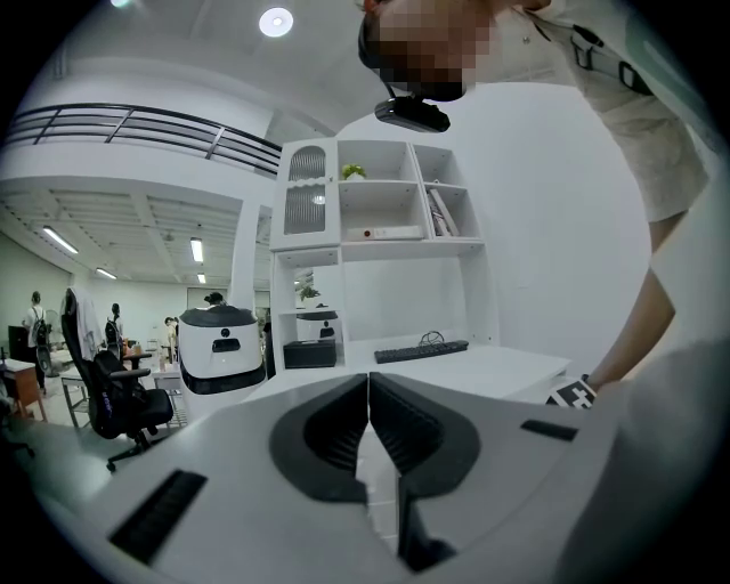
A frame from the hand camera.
**From this vantage point, how far off is the white tabletop at (491, 371)?**
45.1cm from the camera.

**From this vantage point, how far off is point (410, 434)?**
6.8cm from the camera.

**From this vantage point, how far off is the keyboard at (421, 351)?**
75.8cm from the camera.

**From this vantage point, how far off is point (306, 325)?**
140.2cm from the camera.

**From this vantage point, how far off is point (475, 252)?**
80.7cm from the camera.

**From this vantage point, how far off is point (256, 354)?**
97.4cm from the camera.

**Quick one: depth of point (502, 262)?**
Around 85.1cm.

**Give me the range from the camera to point (445, 286).**
109.5cm.

